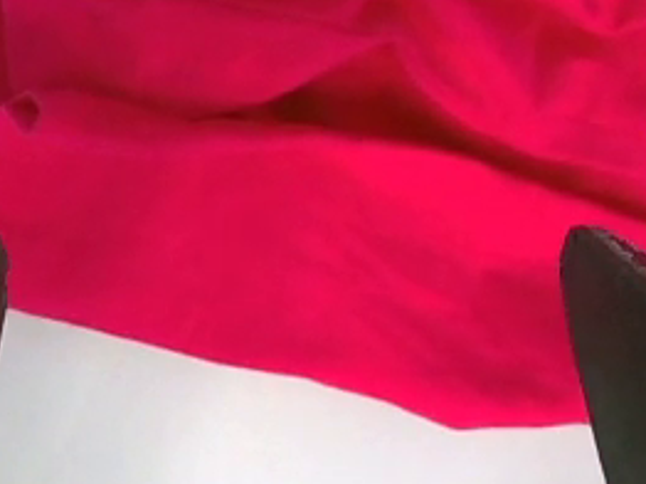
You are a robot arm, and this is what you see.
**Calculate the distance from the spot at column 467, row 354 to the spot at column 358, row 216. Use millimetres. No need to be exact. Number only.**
60

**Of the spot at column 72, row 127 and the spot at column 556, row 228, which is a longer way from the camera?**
spot at column 556, row 228

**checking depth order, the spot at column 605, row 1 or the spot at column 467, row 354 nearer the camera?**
spot at column 605, row 1

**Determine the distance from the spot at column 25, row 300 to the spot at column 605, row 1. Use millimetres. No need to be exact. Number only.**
177

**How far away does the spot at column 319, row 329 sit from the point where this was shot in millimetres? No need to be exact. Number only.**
286

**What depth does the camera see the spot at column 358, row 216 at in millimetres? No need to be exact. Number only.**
276

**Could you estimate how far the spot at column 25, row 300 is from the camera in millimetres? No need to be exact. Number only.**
268

